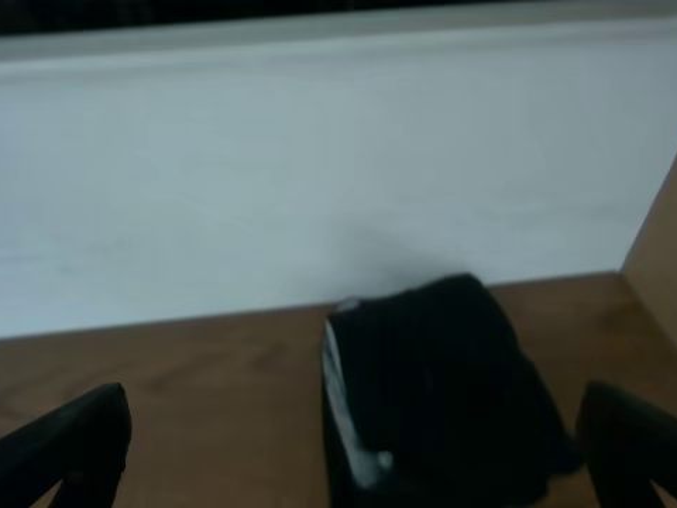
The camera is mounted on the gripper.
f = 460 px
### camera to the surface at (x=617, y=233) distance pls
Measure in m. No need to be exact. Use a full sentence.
The range from the camera to the surface at (x=617, y=233) is 0.65 meters.

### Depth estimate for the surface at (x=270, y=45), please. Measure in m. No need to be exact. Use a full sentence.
The surface at (x=270, y=45) is at a depth of 0.43 meters.

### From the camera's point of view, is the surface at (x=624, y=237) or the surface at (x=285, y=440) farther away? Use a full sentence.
Looking at the surface at (x=285, y=440) and the surface at (x=624, y=237), the one further back is the surface at (x=624, y=237).

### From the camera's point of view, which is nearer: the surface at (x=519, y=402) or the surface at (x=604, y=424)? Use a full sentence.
Comparing the surface at (x=519, y=402) and the surface at (x=604, y=424), the smaller distance from the camera belongs to the surface at (x=604, y=424).

